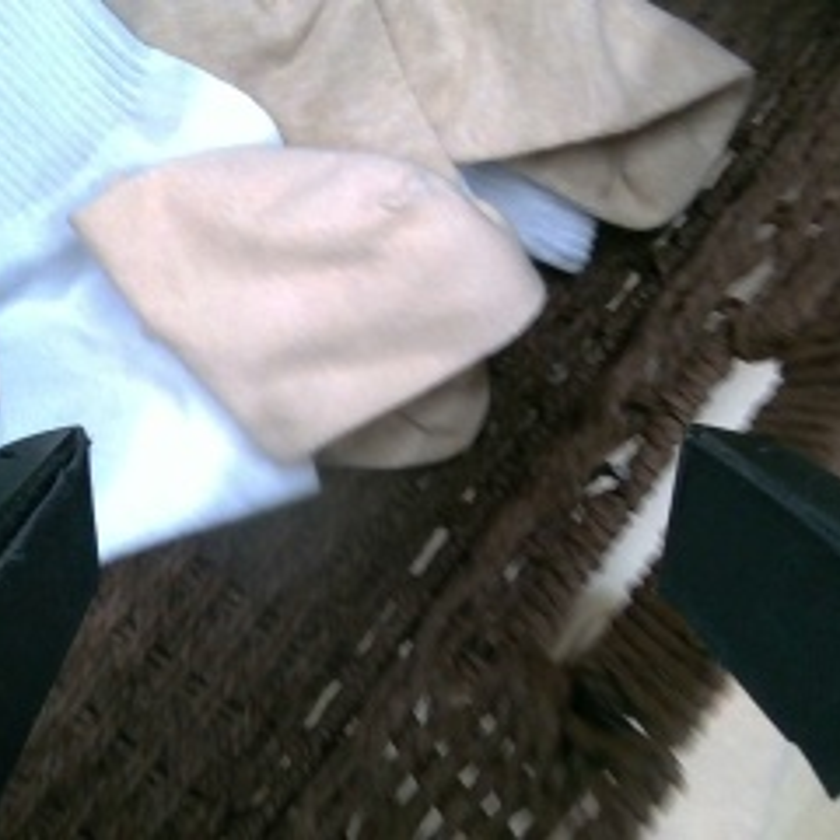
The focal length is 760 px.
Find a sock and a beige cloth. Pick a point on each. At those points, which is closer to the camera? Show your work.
Sock: at (547, 218), depth ≈ 21.3 cm
Beige cloth: at (309, 264), depth ≈ 17.2 cm
Compare the depths: 17.2 < 21.3
Answer: beige cloth
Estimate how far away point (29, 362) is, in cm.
19.9
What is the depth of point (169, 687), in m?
0.209
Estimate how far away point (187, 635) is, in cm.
21.1
